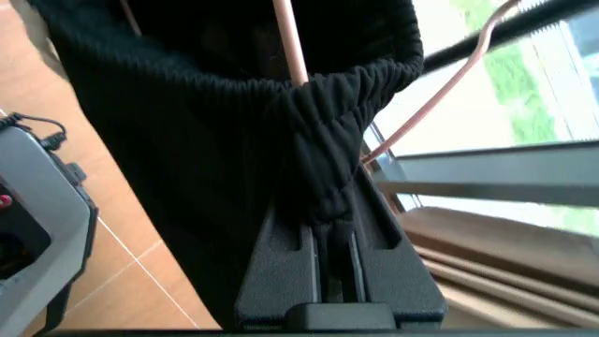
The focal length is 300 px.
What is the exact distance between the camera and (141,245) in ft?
3.512

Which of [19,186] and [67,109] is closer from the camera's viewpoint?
[19,186]

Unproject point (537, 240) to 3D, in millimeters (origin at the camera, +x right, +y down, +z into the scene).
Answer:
(663, 192, 817)

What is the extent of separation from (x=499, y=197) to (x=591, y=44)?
44.2 centimetres

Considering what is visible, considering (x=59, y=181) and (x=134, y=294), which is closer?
(x=59, y=181)

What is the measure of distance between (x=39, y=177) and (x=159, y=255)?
0.498m

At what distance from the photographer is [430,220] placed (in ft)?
3.667

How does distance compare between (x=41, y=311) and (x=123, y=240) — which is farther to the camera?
(x=123, y=240)

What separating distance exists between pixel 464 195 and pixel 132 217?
45.13 inches

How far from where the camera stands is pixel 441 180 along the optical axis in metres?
1.069

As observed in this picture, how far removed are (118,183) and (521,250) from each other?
4.167ft

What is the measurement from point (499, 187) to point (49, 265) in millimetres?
1220

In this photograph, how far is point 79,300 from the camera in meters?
0.969

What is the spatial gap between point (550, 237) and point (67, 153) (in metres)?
1.447

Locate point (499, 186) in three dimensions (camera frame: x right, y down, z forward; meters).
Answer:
(0.602, 0.048, 0.885)

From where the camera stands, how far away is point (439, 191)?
1.091 m

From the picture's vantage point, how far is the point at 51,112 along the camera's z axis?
0.917m

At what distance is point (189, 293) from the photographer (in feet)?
3.719

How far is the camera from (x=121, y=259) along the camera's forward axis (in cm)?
103.2

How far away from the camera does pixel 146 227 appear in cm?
107.9

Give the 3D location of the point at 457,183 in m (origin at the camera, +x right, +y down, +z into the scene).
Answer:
(0.539, 0.045, 1.008)
